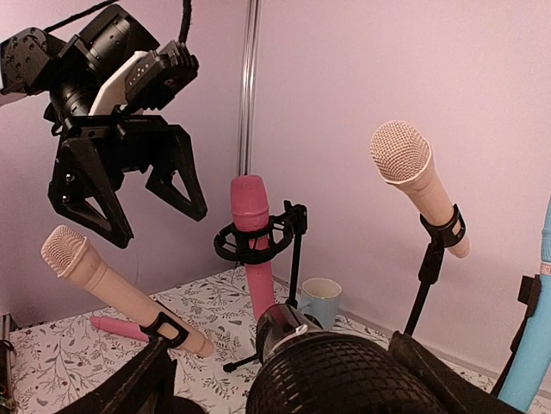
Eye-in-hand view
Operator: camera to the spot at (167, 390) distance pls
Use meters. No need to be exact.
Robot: Roughly 0.08 meters
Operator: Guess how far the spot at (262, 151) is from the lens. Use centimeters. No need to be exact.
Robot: Roughly 85 centimeters
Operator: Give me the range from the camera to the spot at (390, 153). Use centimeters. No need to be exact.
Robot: Roughly 20 centimeters
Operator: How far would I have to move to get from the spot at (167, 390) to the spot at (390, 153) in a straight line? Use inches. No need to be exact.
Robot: Roughly 8 inches
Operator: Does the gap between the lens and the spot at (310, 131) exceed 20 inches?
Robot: Yes
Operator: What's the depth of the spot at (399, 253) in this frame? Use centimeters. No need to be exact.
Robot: Roughly 59 centimeters
